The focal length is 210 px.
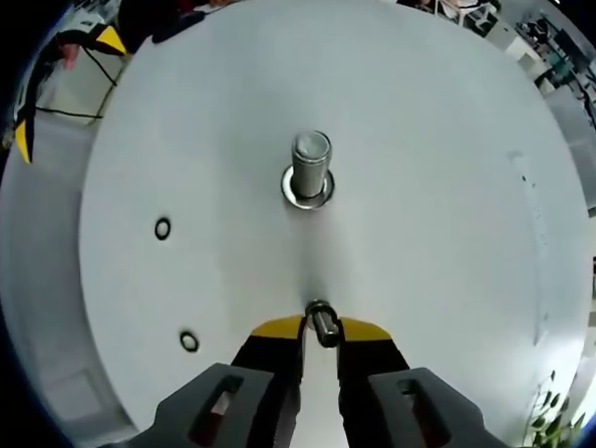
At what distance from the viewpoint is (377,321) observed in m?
0.138

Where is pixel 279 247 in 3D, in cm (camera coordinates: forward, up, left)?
(15.0, -1.7, 1.3)

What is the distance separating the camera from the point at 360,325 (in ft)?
0.300

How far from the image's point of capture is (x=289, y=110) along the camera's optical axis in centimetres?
17.2

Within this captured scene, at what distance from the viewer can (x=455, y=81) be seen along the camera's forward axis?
189 millimetres

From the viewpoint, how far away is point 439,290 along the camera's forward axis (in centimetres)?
14.0

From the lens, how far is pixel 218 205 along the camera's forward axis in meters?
0.157

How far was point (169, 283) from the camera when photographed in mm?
145

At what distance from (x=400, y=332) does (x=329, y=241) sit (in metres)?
0.092

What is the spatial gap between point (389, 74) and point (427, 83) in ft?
0.178

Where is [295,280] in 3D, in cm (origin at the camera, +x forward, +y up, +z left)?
(14.5, -3.9, 0.2)

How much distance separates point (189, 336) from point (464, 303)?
0.235 m

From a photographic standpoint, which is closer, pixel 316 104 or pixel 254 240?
pixel 254 240

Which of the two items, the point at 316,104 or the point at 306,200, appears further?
the point at 316,104

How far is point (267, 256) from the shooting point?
5.86 inches

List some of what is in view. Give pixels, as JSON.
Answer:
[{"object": "small bolt", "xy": [322, 318]}]

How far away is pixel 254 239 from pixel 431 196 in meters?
0.150
